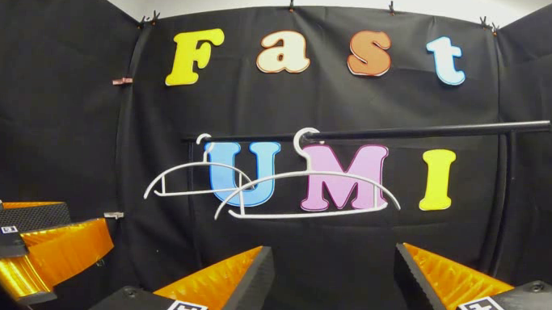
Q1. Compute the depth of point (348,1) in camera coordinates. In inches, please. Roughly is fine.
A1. 42

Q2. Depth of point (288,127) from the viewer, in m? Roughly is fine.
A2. 1.02

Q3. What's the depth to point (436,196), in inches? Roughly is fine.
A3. 36

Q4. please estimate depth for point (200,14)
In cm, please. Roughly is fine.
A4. 110

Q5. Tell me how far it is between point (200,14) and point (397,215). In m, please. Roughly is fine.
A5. 1.41

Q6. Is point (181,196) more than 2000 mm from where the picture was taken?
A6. no

